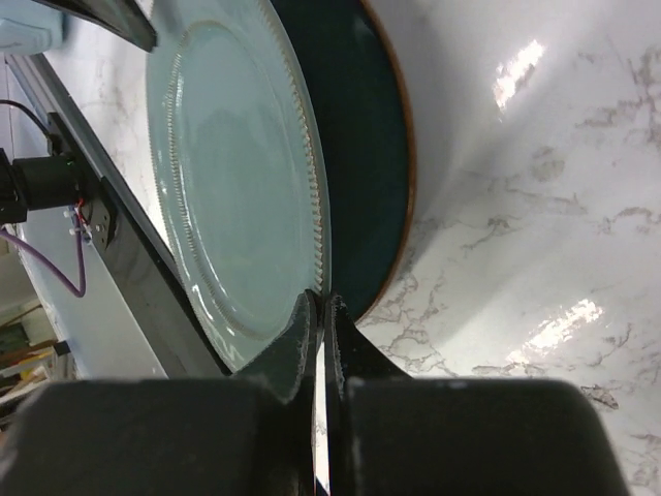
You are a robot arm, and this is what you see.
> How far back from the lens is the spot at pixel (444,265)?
The depth is 19.6 centimetres.
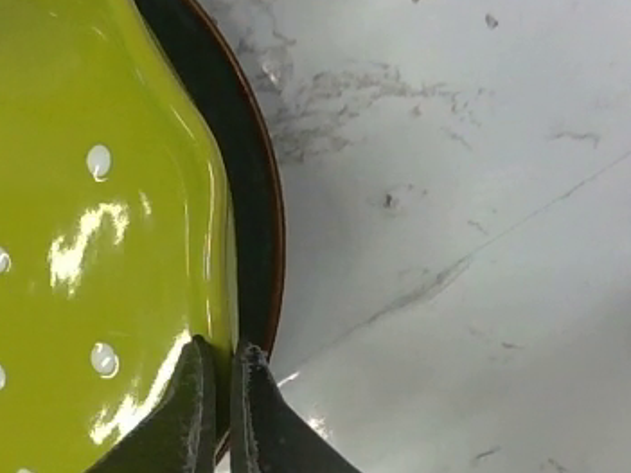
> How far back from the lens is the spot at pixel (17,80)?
The depth is 17.7 centimetres.
